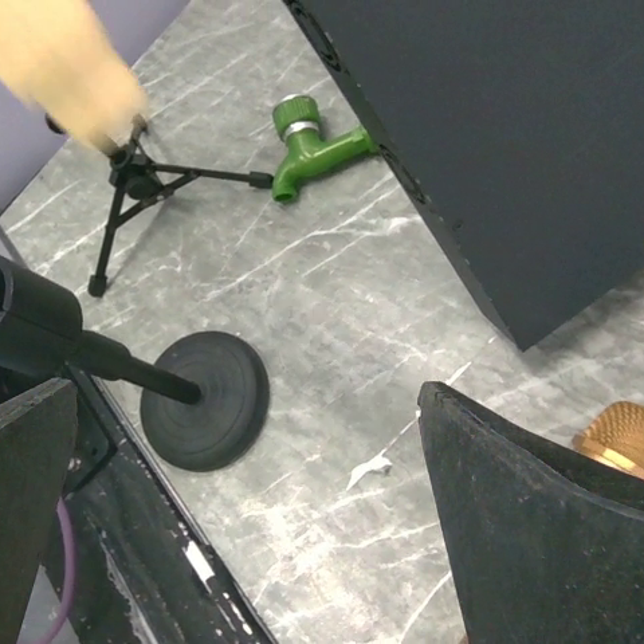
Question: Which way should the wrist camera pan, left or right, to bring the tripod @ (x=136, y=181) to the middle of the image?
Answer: Left.

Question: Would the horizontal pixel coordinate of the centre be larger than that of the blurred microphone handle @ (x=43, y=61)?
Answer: Yes.

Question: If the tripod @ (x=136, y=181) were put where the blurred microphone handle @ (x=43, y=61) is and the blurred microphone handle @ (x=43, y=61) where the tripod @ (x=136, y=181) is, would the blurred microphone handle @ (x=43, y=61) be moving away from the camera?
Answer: Yes.

